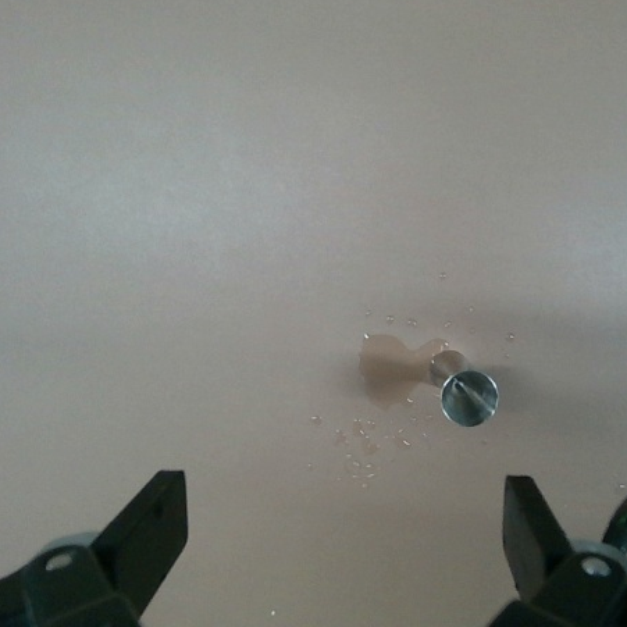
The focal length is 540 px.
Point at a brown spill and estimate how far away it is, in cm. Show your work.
Pixel: (392, 369)
Opposite edges: (358, 369), (428, 375)
Apparent size = sqrt((428 - 358)**2 + (375 - 369)**2) = 70 px
True size ~ 7.2 cm
Distance = focal length * true size / apparent size = 540 * 7.2 / 70 = 55.5 cm
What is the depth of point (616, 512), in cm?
57.4
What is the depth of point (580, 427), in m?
0.573
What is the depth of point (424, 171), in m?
0.544
